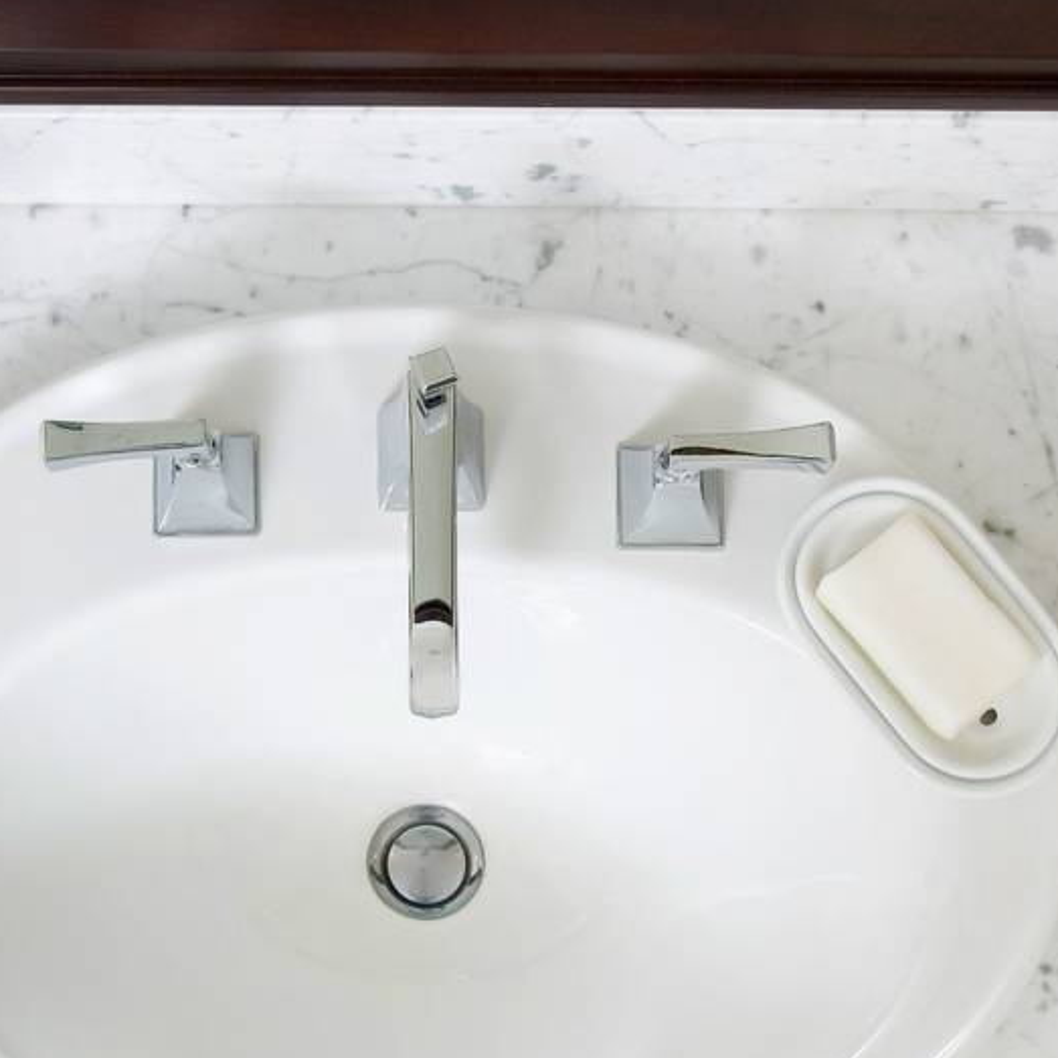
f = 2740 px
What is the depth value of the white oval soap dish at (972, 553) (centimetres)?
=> 111.5 cm
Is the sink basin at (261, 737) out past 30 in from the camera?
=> yes
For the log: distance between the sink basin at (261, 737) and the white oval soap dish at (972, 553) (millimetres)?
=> 322 mm
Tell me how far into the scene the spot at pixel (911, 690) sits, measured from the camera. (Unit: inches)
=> 43.0 in
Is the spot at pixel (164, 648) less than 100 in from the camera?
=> yes
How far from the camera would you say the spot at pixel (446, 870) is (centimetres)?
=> 122.3 cm
